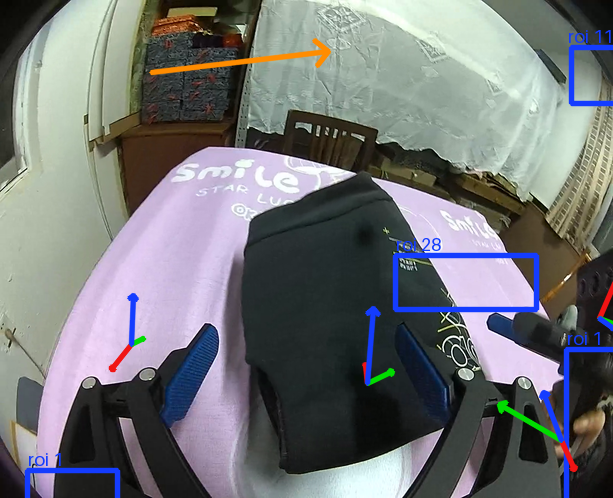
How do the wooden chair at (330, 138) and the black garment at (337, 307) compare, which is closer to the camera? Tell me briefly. The black garment, by the look of it.
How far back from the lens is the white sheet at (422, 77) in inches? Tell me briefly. Roughly 28.2 inches.
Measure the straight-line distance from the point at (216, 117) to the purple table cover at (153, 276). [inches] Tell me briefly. Roughly 41.8 inches in a straight line.
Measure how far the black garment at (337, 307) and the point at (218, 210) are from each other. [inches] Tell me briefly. Somewhere around 9.8 inches.
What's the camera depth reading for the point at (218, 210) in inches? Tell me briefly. Depth: 13.0 inches.
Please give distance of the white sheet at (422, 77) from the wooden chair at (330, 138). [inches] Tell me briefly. I get 21.8 inches.
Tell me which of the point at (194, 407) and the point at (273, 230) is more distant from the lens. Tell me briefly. It's the point at (273, 230).
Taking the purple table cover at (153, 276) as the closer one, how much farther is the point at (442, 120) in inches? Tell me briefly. Looks like 25.2 inches.
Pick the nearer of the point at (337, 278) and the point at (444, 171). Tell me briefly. It's the point at (337, 278).
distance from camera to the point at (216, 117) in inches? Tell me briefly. The camera is 37.3 inches from the point at (216, 117).
